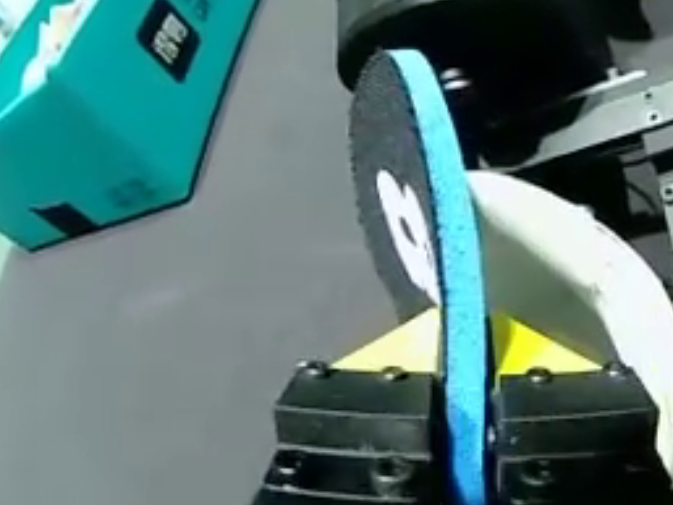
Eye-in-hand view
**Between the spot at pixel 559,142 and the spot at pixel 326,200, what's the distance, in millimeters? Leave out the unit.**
182

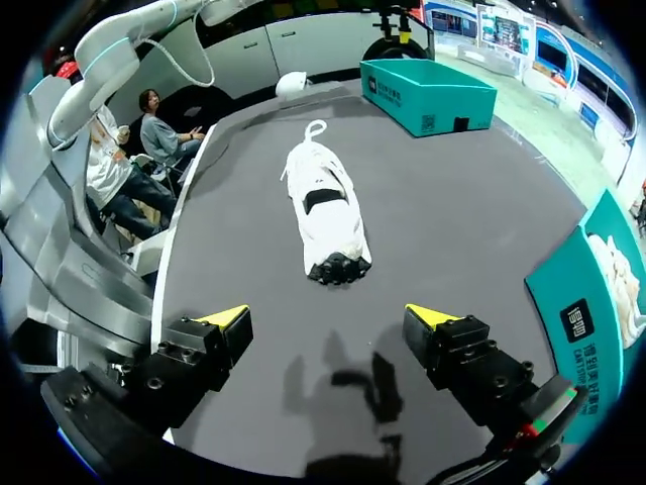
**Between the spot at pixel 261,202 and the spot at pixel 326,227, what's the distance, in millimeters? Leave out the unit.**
235

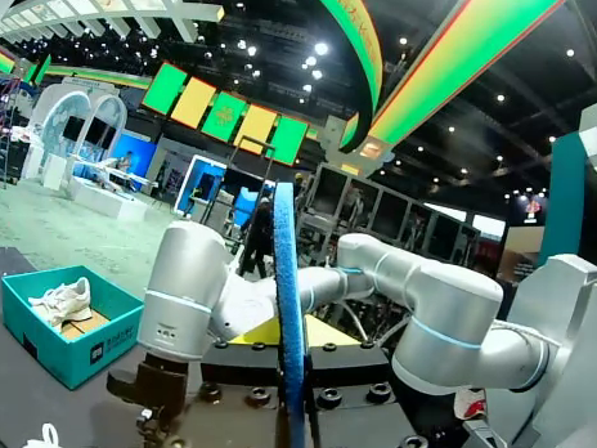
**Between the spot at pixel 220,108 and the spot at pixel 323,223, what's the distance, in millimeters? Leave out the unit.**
5762

